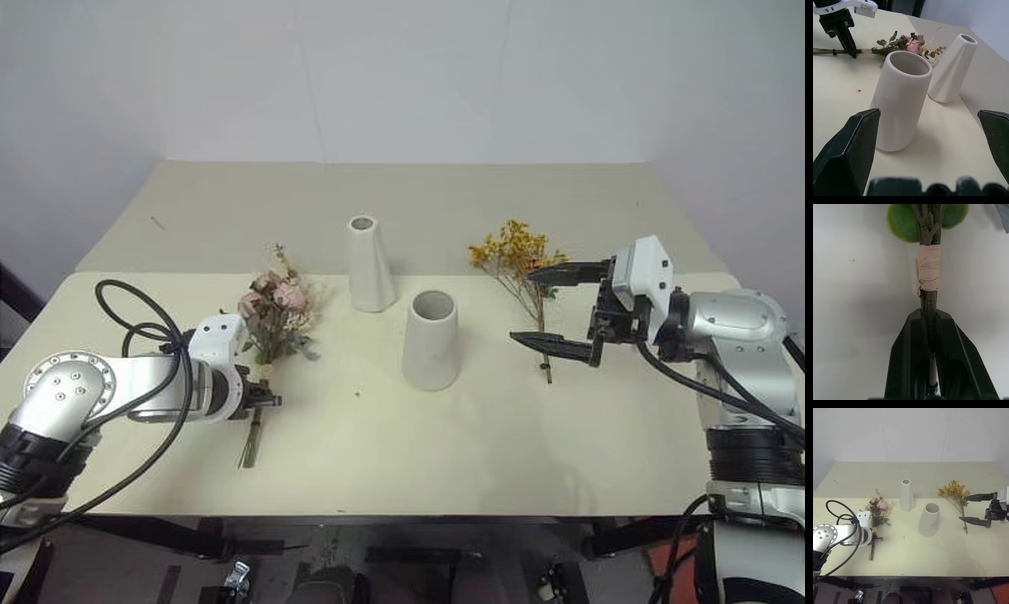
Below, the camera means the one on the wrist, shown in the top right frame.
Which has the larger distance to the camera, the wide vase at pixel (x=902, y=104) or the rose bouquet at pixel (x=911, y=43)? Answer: The rose bouquet.
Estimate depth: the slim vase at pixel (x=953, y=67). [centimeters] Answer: Approximately 31.3 centimeters.
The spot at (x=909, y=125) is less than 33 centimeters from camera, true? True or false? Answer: True.
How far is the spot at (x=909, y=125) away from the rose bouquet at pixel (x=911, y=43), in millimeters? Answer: Approximately 256 millimeters.
